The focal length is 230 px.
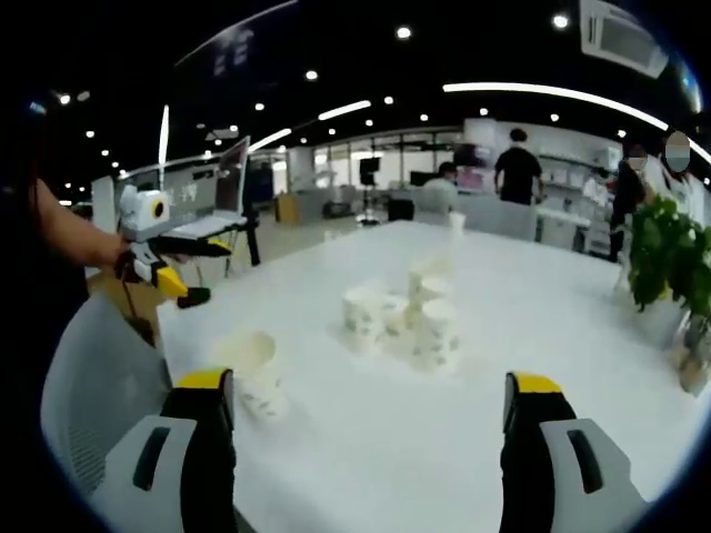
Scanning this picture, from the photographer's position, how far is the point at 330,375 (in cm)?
29.1

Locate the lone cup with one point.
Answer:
[250, 366]

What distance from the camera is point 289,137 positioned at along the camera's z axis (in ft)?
18.789

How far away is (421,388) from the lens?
10.42 inches

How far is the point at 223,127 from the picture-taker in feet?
14.021

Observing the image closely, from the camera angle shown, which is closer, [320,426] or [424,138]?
[320,426]

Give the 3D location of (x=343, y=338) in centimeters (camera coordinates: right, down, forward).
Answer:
(-3.4, 11.2, 37.0)

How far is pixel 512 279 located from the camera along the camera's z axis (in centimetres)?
55.4

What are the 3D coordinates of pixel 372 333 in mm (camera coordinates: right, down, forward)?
(12, 98, 347)

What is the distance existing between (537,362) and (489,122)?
5664 millimetres

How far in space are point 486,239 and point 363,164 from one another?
176.17 inches

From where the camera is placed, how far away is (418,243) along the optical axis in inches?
34.98

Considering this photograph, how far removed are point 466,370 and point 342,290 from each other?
0.327m

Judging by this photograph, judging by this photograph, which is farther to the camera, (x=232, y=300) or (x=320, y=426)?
(x=232, y=300)

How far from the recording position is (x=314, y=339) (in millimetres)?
367

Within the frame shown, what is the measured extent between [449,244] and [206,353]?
2.809 ft

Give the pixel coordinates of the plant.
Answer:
(672, 255)

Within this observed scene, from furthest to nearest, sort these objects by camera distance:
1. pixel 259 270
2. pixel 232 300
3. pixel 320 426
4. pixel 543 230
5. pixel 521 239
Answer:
pixel 543 230 → pixel 521 239 → pixel 259 270 → pixel 232 300 → pixel 320 426

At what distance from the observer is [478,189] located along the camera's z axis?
281.7cm
